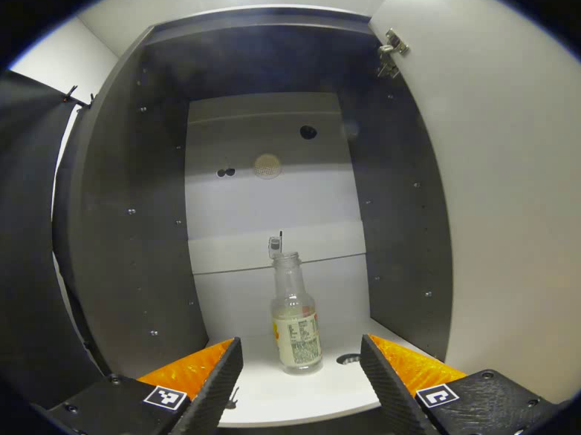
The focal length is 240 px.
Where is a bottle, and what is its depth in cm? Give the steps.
Location: (295, 315)
Edges: (270, 307), (314, 299)
Apparent size = sqrt((314 - 270)^2 + (307 - 299)^2) = 45 px
Physical size: about 5.6 cm
Distance from the camera = focal length * physical size / apparent size = 240 * 5.6 / 45 = 29.9 cm
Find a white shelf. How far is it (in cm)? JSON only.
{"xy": [293, 401], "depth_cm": 21.1}
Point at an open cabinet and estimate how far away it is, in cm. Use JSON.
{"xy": [130, 211], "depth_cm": 21.4}
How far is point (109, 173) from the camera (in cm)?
16.9
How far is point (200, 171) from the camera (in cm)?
41.3
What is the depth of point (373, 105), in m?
0.322
